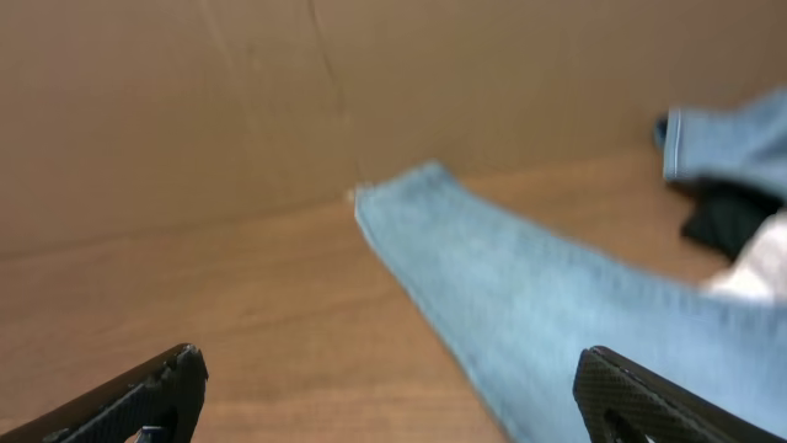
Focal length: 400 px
1. How far does the TCP still need to travel forward to reach the level of the black garment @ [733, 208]? [m] Use a full sentence.
The along-axis distance from the fingertips to the black garment works out to 0.268 m.
2. Checking alignment with the black garment: does the arm go left or right? Use a full sentence.
Horizontally, the black garment is offset from the gripper to the right.
